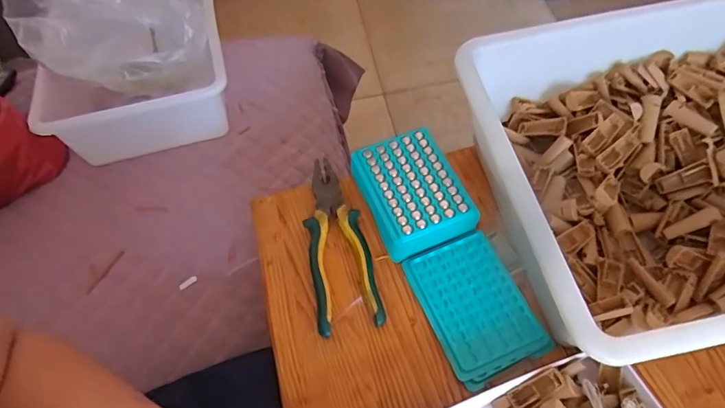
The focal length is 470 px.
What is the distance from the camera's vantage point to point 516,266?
1.574 ft

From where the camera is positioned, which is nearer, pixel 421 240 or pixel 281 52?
pixel 421 240

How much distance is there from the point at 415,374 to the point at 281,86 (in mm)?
519

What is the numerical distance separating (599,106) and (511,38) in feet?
0.413

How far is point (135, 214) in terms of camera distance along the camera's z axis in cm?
63.0

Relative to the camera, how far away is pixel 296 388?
1.452ft

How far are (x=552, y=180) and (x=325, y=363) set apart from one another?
296 millimetres

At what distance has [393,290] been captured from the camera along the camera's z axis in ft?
1.597

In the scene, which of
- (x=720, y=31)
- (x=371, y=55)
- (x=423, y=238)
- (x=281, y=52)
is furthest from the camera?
(x=371, y=55)

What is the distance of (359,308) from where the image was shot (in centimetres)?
47.2

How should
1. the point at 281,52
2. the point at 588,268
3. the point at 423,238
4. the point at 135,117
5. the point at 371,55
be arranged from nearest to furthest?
the point at 588,268 < the point at 423,238 < the point at 135,117 < the point at 281,52 < the point at 371,55

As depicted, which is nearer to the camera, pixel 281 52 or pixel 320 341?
pixel 320 341

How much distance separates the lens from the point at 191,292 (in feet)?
1.894

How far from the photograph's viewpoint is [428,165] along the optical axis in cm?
50.9

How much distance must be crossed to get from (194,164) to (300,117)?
6.93 inches

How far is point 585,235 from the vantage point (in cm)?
44.5

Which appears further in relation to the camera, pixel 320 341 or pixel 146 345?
pixel 146 345

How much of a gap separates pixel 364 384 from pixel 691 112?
17.42 inches

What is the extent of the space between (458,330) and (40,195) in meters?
0.571

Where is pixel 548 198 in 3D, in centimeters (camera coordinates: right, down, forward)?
(18.9, -0.5, 47.3)

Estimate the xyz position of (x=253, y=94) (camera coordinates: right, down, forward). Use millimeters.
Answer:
(-172, -173, 739)

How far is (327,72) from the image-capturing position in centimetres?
95.3

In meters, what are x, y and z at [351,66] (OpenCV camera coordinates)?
(-0.023, -0.290, 0.988)
